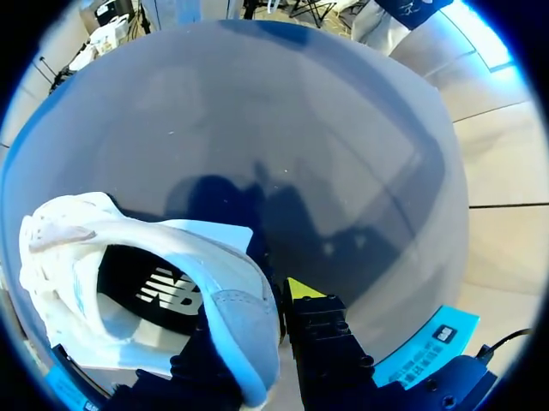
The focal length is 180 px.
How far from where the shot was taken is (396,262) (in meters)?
0.207

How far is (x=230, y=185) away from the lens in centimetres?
15.8

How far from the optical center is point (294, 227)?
17.1 centimetres

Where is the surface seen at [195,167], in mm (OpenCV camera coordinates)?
(-71, -38, 151)

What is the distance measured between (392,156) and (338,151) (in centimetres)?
10.1

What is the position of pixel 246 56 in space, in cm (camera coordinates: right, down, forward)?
(-3.3, -19.2, 16.4)

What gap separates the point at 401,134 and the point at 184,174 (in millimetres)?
311

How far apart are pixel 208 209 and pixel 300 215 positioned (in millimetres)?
85

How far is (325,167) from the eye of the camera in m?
0.181

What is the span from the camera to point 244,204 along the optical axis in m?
0.161

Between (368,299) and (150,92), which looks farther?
(368,299)

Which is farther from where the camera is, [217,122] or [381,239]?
[381,239]

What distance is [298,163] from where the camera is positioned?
17.4 cm

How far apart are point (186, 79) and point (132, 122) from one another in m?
0.077

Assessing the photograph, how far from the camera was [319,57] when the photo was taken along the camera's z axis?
18.9cm

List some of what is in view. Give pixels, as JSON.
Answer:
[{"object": "dark insole", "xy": [164, 292]}]

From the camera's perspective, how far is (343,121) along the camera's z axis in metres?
0.190
